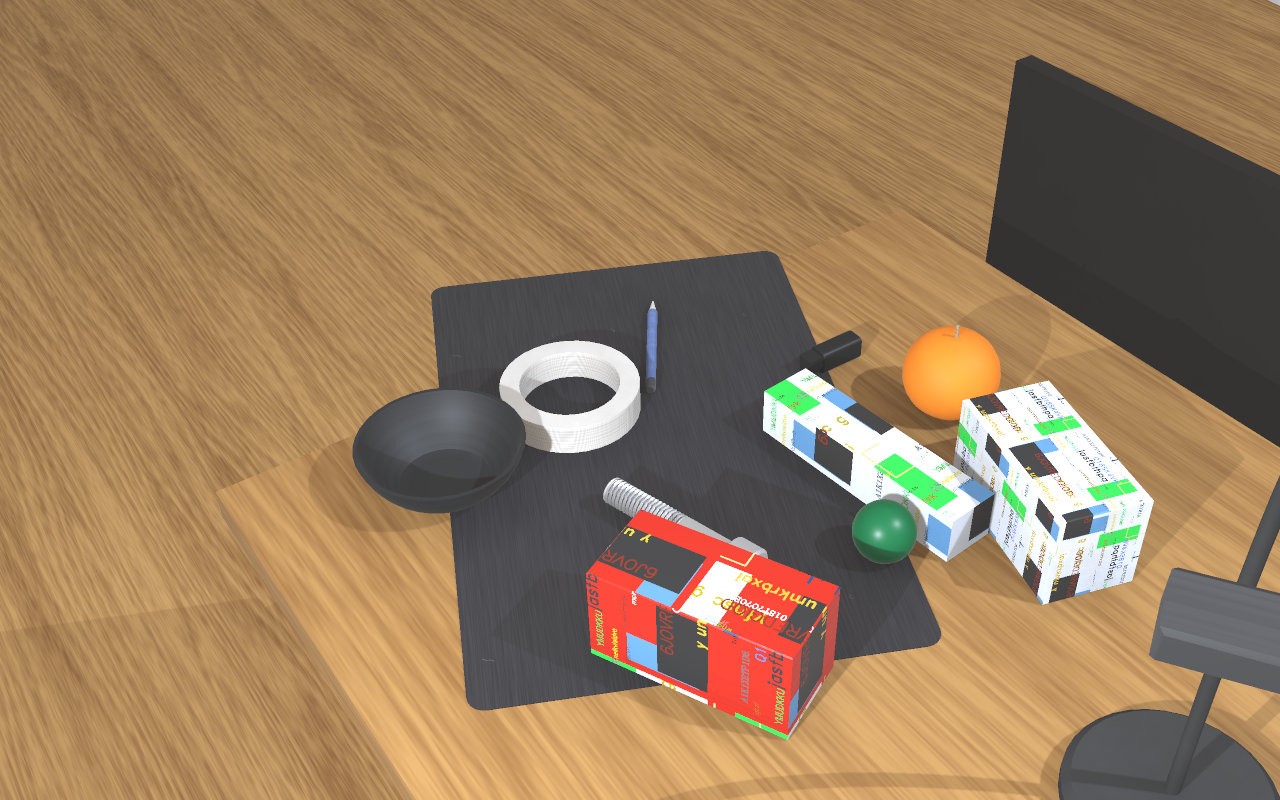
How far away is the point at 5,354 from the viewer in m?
2.728

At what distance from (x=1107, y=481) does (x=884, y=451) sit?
0.496ft

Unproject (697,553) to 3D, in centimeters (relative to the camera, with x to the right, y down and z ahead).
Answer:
(3.5, 9.3, 86.9)

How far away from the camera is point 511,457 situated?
102.0 centimetres

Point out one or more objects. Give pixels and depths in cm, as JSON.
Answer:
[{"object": "box", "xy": [877, 461], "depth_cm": 98.1}]

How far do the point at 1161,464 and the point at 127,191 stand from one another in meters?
2.686

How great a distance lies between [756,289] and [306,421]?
59.52 inches

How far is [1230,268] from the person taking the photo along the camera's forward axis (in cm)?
118.9

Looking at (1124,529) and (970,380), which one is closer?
(1124,529)

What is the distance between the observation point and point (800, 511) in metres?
1.000

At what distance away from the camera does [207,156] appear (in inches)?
130.09

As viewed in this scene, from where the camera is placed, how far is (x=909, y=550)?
0.942m

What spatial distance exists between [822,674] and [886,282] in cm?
44.6

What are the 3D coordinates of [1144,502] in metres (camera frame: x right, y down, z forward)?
(0.314, 0.064, 0.894)

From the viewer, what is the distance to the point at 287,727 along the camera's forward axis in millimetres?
2024

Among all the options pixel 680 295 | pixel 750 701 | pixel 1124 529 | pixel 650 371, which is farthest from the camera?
pixel 680 295

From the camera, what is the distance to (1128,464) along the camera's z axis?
1031 mm

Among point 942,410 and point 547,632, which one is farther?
point 942,410
